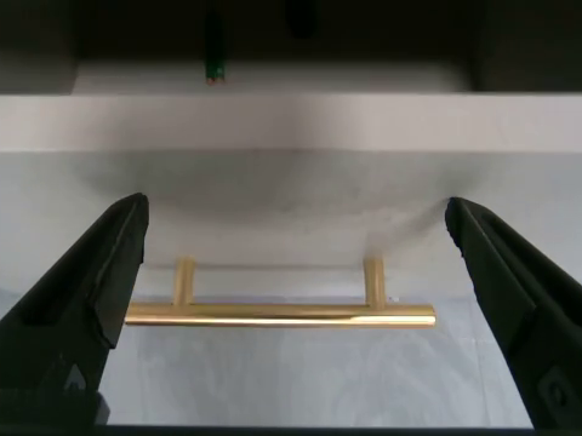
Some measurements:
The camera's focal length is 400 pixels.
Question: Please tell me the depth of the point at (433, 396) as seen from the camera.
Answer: 61.6 centimetres

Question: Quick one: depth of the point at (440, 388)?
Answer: 62.2 centimetres

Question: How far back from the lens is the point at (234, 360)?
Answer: 62.2 centimetres

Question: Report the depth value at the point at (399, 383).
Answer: 62.0 centimetres

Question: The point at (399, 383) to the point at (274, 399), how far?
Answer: 19.5 centimetres

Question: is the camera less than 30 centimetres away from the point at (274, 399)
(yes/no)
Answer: no

